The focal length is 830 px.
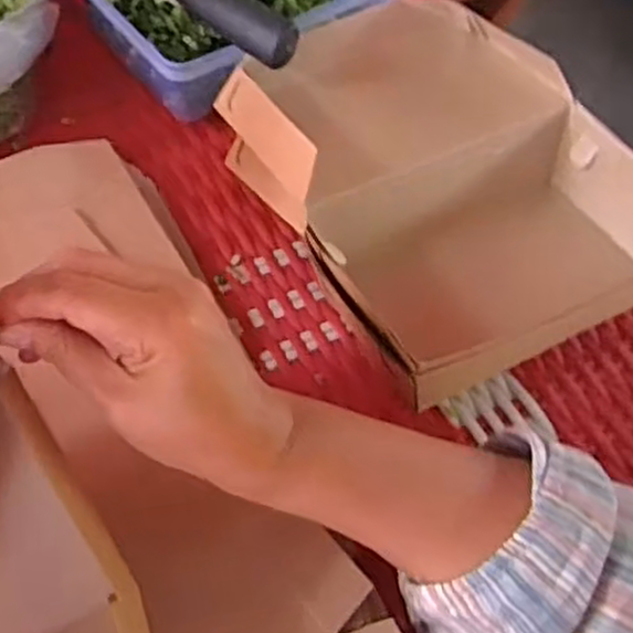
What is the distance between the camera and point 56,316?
0.300 meters

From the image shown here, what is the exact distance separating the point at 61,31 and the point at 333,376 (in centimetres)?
29.6

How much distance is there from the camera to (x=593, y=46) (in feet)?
6.016

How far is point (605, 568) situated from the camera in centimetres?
34.0

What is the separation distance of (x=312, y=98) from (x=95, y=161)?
13.6 cm

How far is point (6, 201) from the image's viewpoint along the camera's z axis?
1.587 feet

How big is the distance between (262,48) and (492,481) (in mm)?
272

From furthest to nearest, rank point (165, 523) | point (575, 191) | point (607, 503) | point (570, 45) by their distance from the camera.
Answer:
point (570, 45)
point (575, 191)
point (165, 523)
point (607, 503)

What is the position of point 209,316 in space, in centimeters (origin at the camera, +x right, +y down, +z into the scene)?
(-4.1, 0.0, 31.6)

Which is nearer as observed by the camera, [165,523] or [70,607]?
[70,607]

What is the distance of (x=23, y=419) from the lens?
0.322m

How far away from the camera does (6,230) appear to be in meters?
0.473

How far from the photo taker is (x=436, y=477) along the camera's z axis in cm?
35.4

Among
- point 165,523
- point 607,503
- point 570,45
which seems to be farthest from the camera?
point 570,45

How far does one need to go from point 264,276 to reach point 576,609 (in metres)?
0.250

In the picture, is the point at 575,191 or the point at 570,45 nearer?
the point at 575,191

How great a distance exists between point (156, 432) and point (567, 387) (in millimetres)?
248

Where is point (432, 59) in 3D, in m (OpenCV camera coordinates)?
(0.073, -0.163, 0.536)

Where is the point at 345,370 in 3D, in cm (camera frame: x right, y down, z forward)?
(1.5, 3.0, 46.1)

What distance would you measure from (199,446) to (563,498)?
14.9 cm

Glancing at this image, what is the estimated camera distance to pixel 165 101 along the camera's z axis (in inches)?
21.15

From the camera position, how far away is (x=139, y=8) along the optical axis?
0.522m

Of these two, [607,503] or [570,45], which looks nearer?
[607,503]
